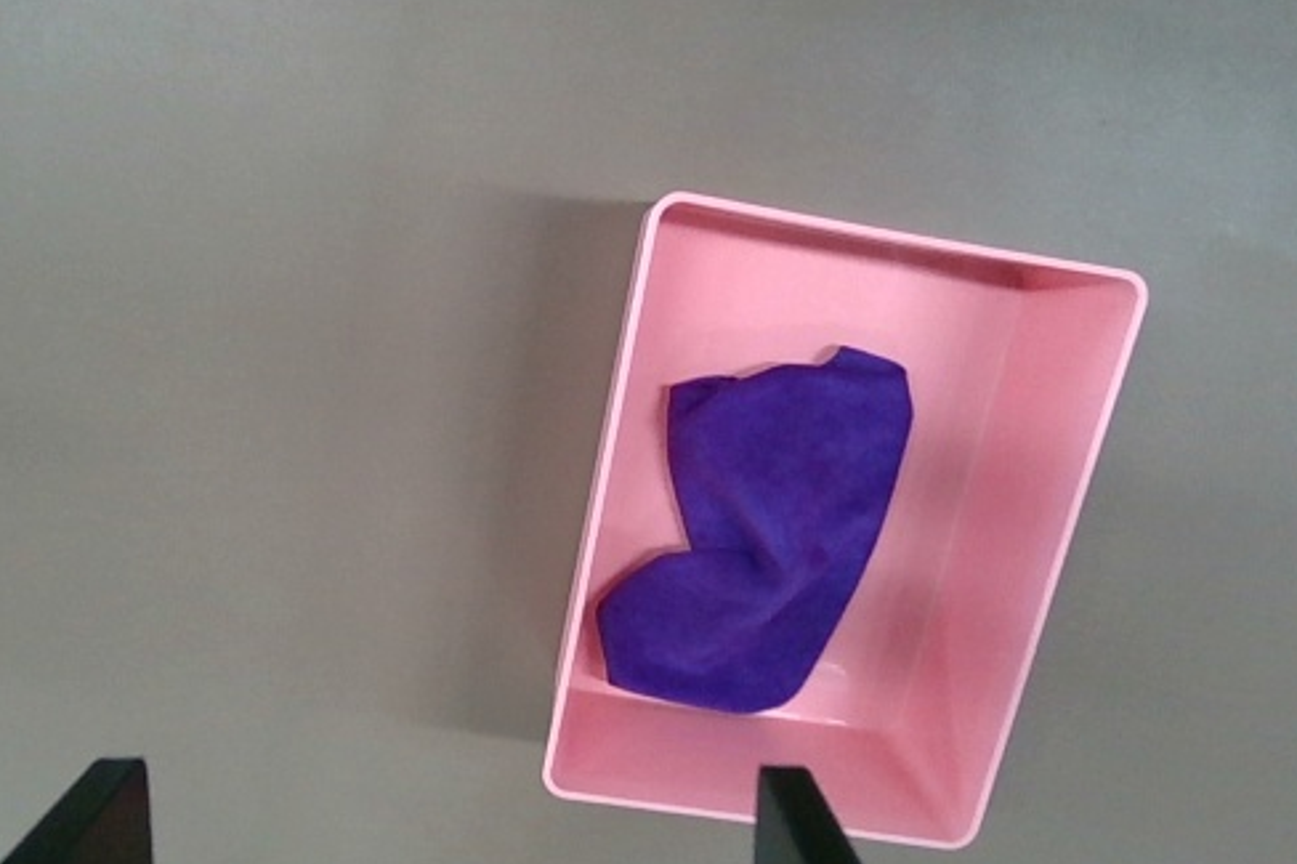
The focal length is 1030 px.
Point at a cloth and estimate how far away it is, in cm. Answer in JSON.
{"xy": [788, 450], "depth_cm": 57.2}
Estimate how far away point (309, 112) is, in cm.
54.7
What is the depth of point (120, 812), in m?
0.139
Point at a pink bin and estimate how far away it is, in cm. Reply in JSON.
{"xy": [1013, 344], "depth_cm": 57.8}
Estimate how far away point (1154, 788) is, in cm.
65.7
